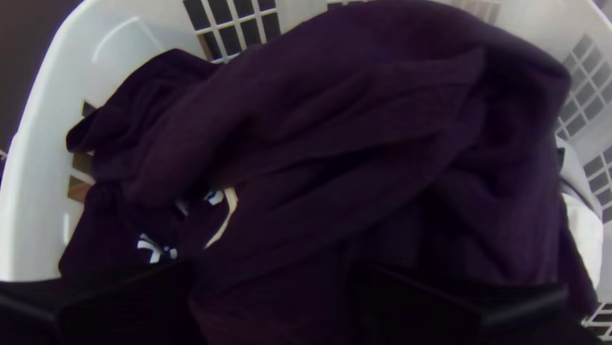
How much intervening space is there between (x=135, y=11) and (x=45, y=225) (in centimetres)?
18.2

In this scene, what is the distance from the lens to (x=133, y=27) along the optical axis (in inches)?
7.75

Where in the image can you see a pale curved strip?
(231, 199)

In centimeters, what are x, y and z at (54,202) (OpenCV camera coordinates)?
(-14.7, 1.6, 12.6)

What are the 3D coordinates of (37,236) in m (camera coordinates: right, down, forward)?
(-0.145, 0.033, 0.107)

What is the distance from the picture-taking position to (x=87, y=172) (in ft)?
0.508

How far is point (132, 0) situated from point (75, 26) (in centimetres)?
5.2

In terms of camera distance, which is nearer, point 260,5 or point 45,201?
point 45,201

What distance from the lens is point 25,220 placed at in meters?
0.102

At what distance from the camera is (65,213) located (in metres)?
0.131

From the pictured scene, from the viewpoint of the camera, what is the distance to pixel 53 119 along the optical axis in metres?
0.136

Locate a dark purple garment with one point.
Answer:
(359, 116)

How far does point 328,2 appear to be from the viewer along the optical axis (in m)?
0.245

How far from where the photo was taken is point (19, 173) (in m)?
0.105

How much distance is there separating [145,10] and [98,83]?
7.5 cm

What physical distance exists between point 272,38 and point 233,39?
38 mm

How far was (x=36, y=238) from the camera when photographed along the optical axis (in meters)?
0.106

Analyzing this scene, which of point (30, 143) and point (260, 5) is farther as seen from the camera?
point (260, 5)
